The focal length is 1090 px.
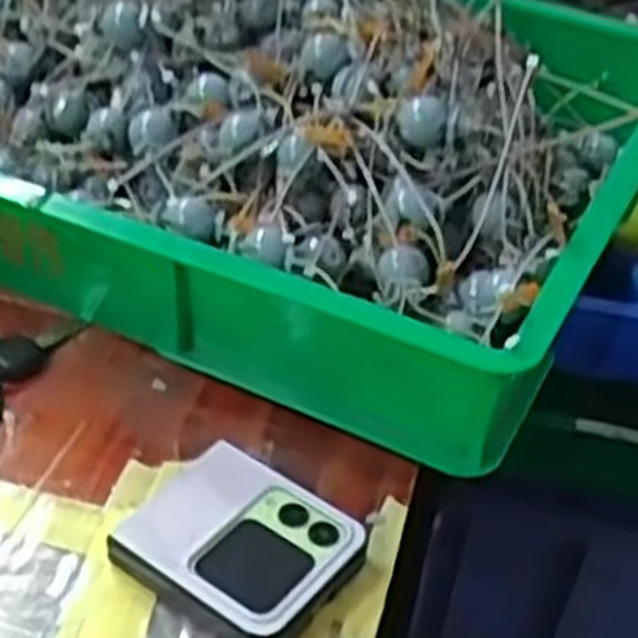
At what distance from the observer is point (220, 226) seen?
0.557 meters

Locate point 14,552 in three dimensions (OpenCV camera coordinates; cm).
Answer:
(-13.3, 10.2, 46.5)

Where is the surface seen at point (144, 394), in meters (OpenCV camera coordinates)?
(-0.090, 0.039, 0.555)

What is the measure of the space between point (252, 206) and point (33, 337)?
0.459ft

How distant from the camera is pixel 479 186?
0.587 metres

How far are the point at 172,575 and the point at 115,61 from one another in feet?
1.099

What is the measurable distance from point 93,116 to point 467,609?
0.717 m

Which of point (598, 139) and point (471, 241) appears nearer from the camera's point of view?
point (471, 241)

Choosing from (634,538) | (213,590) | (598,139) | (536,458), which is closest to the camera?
(213,590)

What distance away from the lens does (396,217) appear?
1.812ft

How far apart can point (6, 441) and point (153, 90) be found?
0.223 m

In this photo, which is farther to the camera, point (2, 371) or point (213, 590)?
point (2, 371)

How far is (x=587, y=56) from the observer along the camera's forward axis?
2.700 feet

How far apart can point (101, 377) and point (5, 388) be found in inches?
1.94

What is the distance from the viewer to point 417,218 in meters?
0.546

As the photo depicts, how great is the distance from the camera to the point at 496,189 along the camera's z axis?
57.6 cm

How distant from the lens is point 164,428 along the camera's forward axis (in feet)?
1.751

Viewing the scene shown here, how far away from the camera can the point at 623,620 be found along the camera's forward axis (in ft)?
3.639

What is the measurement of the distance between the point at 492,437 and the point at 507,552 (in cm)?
61.2

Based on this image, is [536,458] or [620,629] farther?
[620,629]

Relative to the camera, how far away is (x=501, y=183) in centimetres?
57.7

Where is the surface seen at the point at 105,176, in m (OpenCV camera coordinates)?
(-0.119, -0.079, 0.607)

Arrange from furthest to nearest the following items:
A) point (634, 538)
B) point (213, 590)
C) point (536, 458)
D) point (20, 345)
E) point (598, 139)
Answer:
point (634, 538) > point (536, 458) > point (598, 139) > point (20, 345) > point (213, 590)
